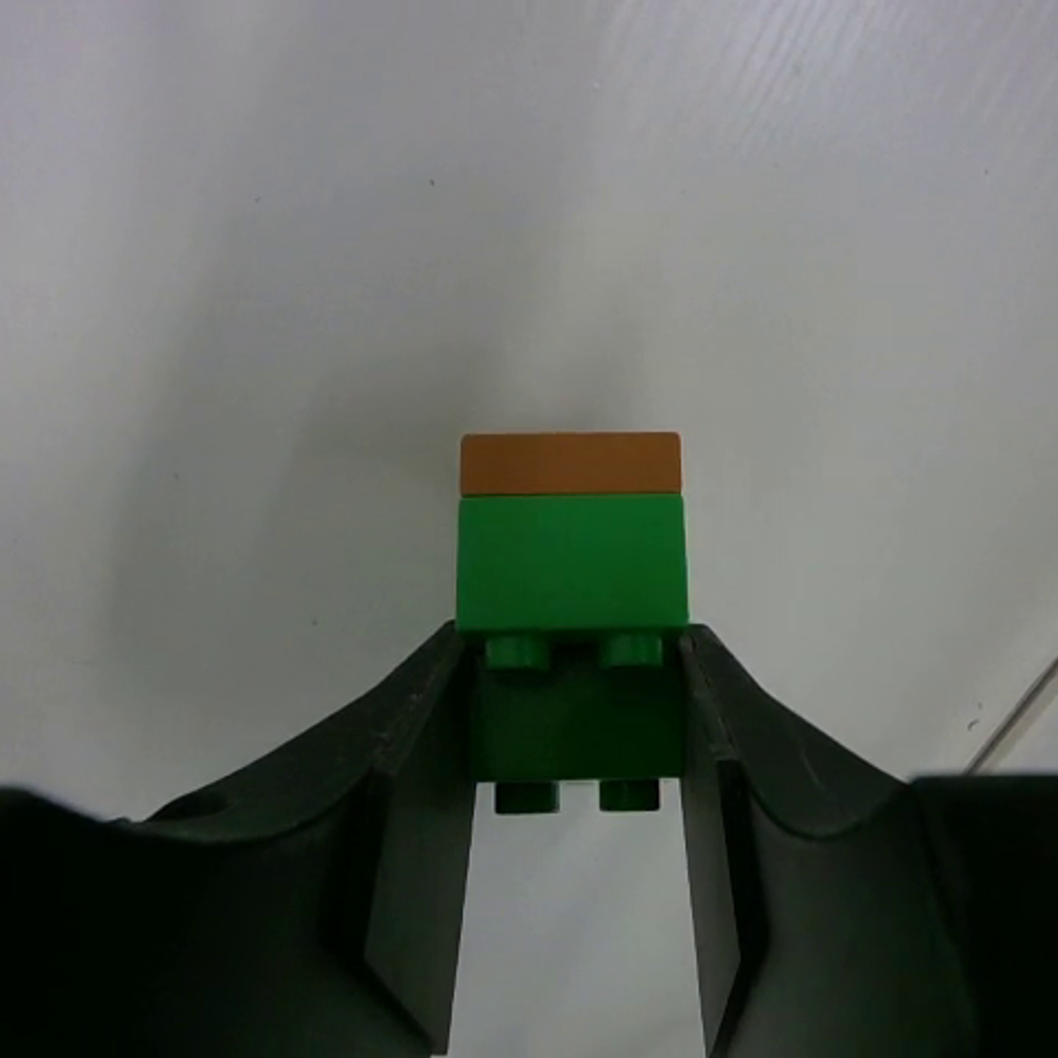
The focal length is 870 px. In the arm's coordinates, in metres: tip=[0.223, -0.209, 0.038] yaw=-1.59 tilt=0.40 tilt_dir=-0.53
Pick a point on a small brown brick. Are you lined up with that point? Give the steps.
Small brown brick: pixel (501, 463)
Spot straight below the gripper: (580, 637)
Gap right in the image ≈ -0.011 m
Gap up in the image ≈ 0.036 m
Image right, in the arm's axes = (cos(yaw), sin(yaw)) = (cos(-1.59), sin(-1.59)) = (-0.019, -1.000)
Image up, in the arm's axes = (-sin(yaw), cos(yaw)) = (1.000, -0.019)
Move = gap right · image right + gap up · image up = -0.011 · (-0.019, -1.000) + 0.036 · (1.000, -0.019) = (0.036, 0.010) m
Target = tip + move = (0.223, -0.209) + (0.036, 0.010) = (0.259, -0.199) m
Distance to move = √(0.036² + 0.010²) = 0.037 m
Lined up (within 0.02 m)? 0.037 ≥ 0.02, so no
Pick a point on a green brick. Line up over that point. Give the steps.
Green brick: pixel (549, 563)
Spot straight below the gripper: (580, 637)
Gap right in the image ≈ -0.006 m
Gap up in the image ≈ 0.025 m
Image right, in the arm's axes = (cos(yaw), sin(yaw)) = (cos(-1.59), sin(-1.59)) = (-0.019, -1.000)
Image up, in the arm's axes = (-sin(yaw), cos(yaw)) = (1.000, -0.019)
Move = gap right · image right + gap up · image up = -0.006 · (-0.019, -1.000) + 0.025 · (1.000, -0.019) = (0.025, 0.006) m
Target = tip + move = (0.223, -0.209) + (0.025, 0.006) = (0.248, -0.203) m
Distance to move = √(0.025² + 0.006²) = 0.026 m
Lined up before moving (within 0.02 m)? 0.026 ≥ 0.02, so no
